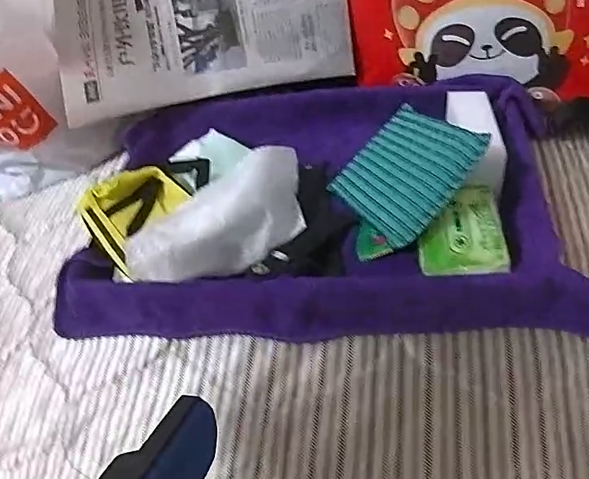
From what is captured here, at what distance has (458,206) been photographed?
31.1 cm

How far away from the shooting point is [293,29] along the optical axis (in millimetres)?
404

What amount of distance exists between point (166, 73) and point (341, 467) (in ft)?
1.180

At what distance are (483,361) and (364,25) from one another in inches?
11.26

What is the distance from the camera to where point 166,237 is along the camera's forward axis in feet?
1.030

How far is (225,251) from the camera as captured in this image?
0.330 meters

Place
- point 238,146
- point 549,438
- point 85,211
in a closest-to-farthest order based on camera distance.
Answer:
point 549,438
point 85,211
point 238,146

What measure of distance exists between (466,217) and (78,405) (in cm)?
29.4

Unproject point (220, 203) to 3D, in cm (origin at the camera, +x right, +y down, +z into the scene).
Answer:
(-4.9, -2.4, 33.2)

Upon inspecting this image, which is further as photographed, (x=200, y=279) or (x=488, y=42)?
(x=488, y=42)

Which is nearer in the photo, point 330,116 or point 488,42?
point 488,42

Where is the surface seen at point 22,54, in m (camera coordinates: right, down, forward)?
(-0.248, -0.160, 0.376)

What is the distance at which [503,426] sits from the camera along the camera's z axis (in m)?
0.242

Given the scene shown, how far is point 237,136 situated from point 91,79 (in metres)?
0.147

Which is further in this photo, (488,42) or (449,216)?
(488,42)

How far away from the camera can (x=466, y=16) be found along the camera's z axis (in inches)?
14.13

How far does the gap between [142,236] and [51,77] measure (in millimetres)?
219

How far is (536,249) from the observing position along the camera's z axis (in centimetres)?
27.4

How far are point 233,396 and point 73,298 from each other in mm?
143

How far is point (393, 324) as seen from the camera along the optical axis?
0.291 metres

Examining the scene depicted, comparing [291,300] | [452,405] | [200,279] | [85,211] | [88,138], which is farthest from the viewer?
[88,138]

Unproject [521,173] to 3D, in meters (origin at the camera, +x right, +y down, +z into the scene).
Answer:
(0.156, -0.048, 0.323)

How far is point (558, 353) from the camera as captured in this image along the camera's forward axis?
0.851ft
